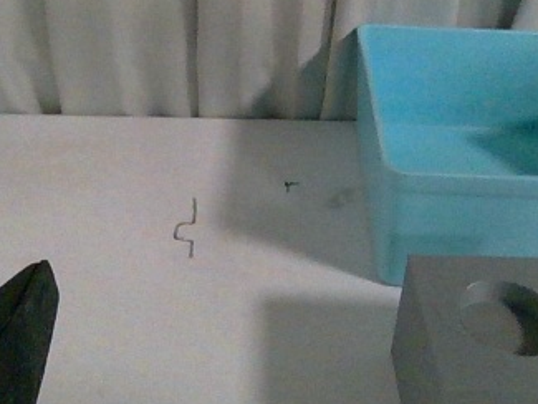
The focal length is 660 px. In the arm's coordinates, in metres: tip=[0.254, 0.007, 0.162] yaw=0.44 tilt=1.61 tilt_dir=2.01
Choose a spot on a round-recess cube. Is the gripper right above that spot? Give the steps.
Round-recess cube: at (499, 391)
Where the gripper would land: below the image
Error right in the image: about 0.110 m
Error up in the image: about 0.127 m
Image right, in the arm's axes = (cos(yaw), sin(yaw)) = (cos(0.44), sin(0.44)) = (0.905, 0.426)
Image up, in the arm's axes = (-sin(yaw), cos(yaw)) = (-0.426, 0.905)
Move = error right * image right + error up * image up = 0.110 * (0.905, 0.426) + 0.127 * (-0.426, 0.905) = (0.045, 0.162) m
Goal = tip + move = (0.254, 0.007) + (0.045, 0.162) = (0.299, 0.169) m
Length of the move = sqrt(0.045^2 + 0.162^2) = 0.168 m
Lined up (within 0.02 m)? 0.168 >= 0.02, so no
